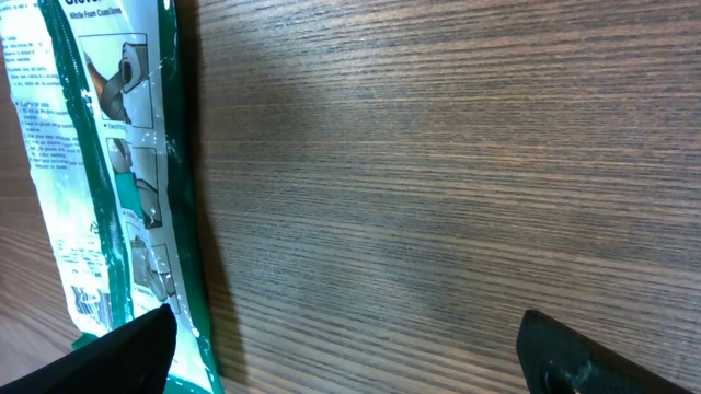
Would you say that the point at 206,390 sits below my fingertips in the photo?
Yes.
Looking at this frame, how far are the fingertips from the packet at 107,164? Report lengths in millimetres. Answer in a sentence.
Measured at the fingertips, my distance to the packet at 107,164 is 163 millimetres.
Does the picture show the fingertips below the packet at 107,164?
Yes.
